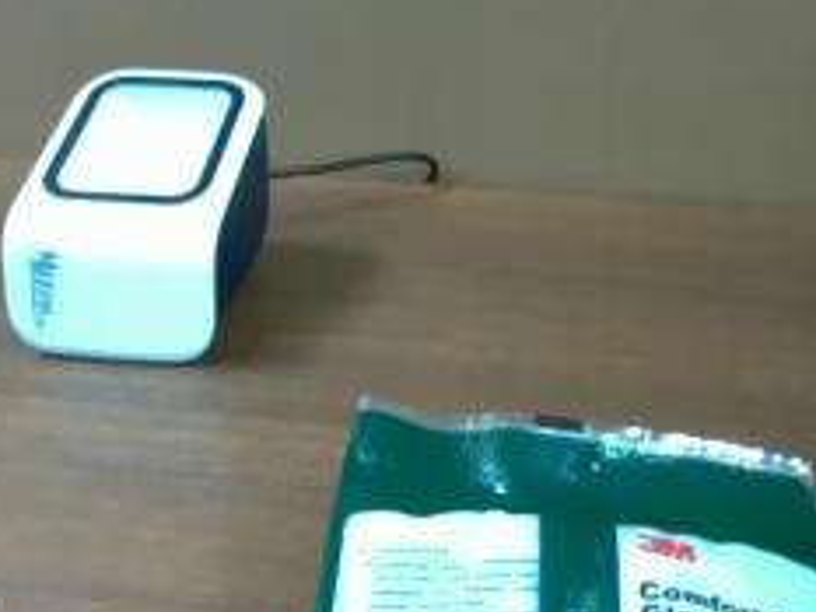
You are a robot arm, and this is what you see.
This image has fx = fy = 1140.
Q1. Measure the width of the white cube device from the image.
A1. 103 millimeters.

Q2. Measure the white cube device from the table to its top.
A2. 85 millimeters.

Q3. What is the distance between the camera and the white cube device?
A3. 455 millimeters.

